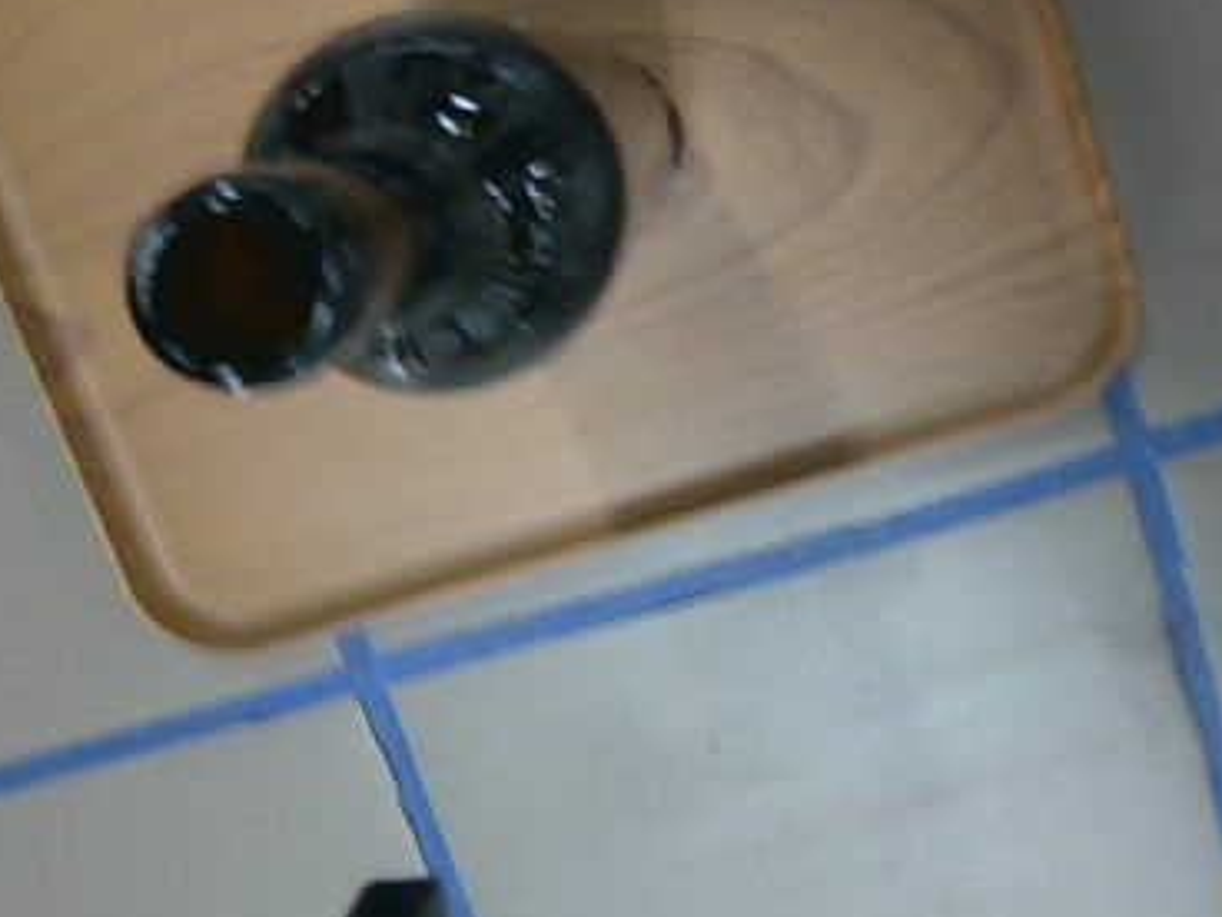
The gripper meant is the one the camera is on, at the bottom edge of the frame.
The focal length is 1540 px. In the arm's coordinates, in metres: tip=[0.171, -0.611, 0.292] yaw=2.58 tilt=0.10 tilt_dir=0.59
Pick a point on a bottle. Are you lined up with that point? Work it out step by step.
Bottle: at (423, 214)
Where the gripper would land: (864, 364)
Error right in the image ≈ -0.070 m
Error up in the image ≈ 0.065 m
Image right, in the arm's axes = (cos(yaw), sin(yaw)) = (cos(2.58), sin(2.58)) = (-0.846, 0.533)
Image up, in the arm's axes = (-sin(yaw), cos(yaw)) = (-0.533, -0.846)
Move = error right * image right + error up * image up = -0.070 * (-0.846, 0.533) + 0.065 * (-0.533, -0.846) = (0.025, -0.092) m
Target = tip + move = (0.171, -0.611) + (0.025, -0.092) = (0.196, -0.703) m
Distance to move = sqrt(0.025^2 + (-0.092)^2) = 0.095 m
Lined up (within 0.02 m)? 0.095 >= 0.02, so no
